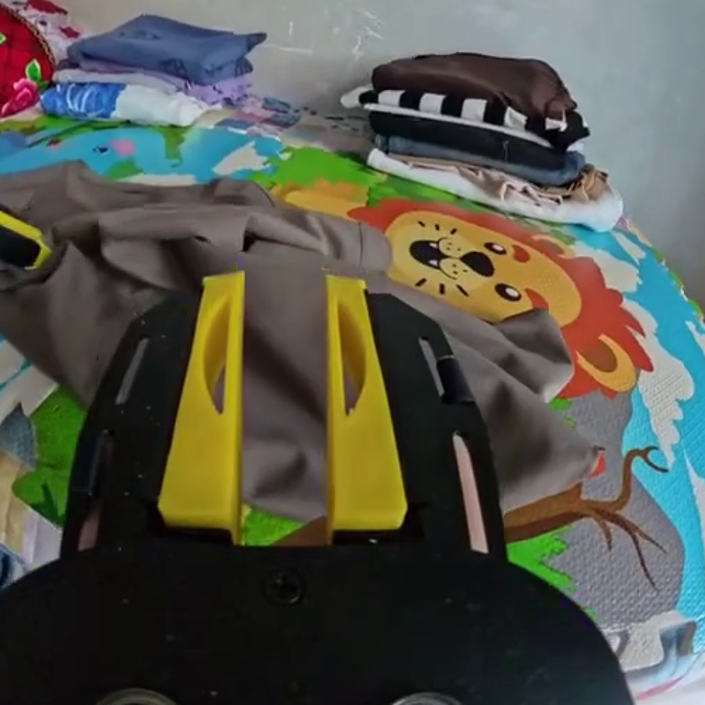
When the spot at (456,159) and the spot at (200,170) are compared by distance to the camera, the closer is the spot at (200,170).
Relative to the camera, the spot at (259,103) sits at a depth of 0.800 m.
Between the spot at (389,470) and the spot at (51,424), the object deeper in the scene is the spot at (51,424).
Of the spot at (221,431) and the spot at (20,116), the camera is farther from the spot at (20,116).
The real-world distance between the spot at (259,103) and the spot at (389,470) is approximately 0.972 m.
